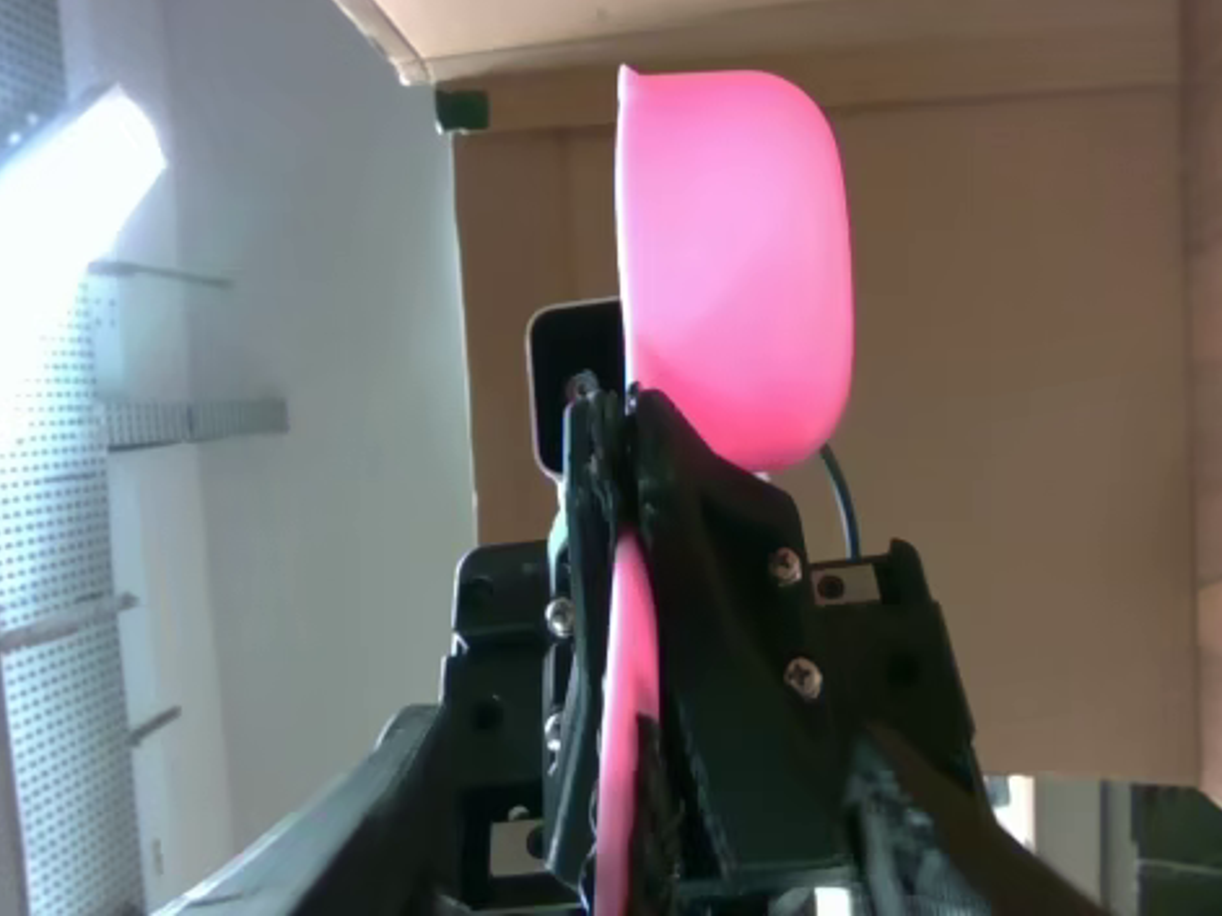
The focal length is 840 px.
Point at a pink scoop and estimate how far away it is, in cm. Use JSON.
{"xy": [730, 172], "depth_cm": 12.7}
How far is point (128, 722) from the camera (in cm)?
191.6
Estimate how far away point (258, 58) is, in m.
2.15
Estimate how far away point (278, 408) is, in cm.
222.0
